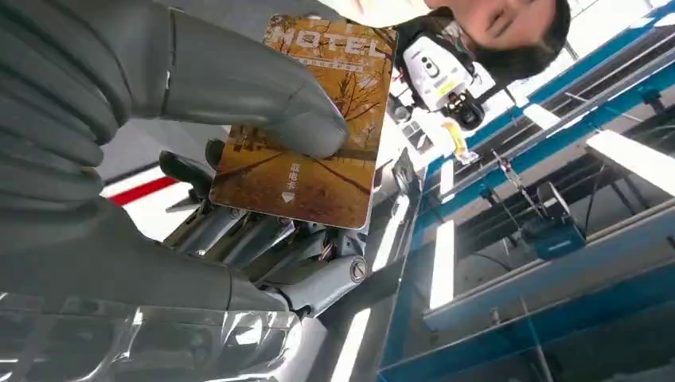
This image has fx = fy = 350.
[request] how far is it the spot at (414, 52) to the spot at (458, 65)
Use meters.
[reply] Approximately 0.248 meters.
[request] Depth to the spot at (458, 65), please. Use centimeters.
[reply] Approximately 186.7 centimeters.
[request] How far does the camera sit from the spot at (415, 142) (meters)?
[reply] Approximately 5.631 meters.
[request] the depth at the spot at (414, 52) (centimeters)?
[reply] Approximately 190.2 centimeters.
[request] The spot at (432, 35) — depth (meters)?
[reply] Approximately 1.852 meters.
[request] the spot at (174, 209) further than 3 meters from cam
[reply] No.
